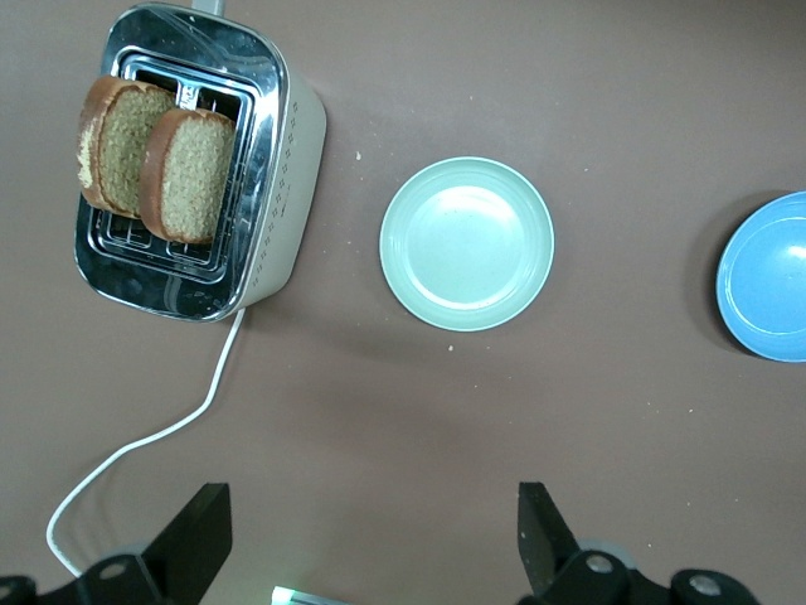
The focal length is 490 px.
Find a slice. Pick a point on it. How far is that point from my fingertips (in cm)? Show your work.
Where the fingertips would meet: at (376, 492), depth: about 16.4 cm
Slice: at (121, 112), depth: about 36.0 cm
Ahead = object depth - fingertip depth = 36.0 - 16.4 = 19.6 cm
Right of the fingertips: about -20.3 cm
Down from the fingertips: about -20.8 cm
Distance = sqrt(ahead^2 + right^2 + down^2) = sqrt(19.6^2 + (-20.3)^2 + (-20.8)^2) = 35.1 cm
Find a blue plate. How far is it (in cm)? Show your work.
Position in the image: (762, 265)
Edge pixels: (761, 208), (761, 354)
Apparent size = 354 - 208 = 146 px
Physical size: about 17.2 cm
Depth = focal length * physical size / apparent size = 490 * 17.2 / 146 = 57.7 cm
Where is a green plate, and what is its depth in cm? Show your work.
Position in the image: (466, 232)
Edge pixels: (380, 244), (553, 244)
Apparent size = 553 - 380 = 173 px
Physical size: about 19.6 cm
Depth = focal length * physical size / apparent size = 490 * 19.6 / 173 = 55.5 cm
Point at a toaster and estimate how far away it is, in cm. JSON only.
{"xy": [222, 68], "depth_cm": 38.0}
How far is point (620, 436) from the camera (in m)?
0.615
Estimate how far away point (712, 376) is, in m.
0.598
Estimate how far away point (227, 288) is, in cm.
41.7
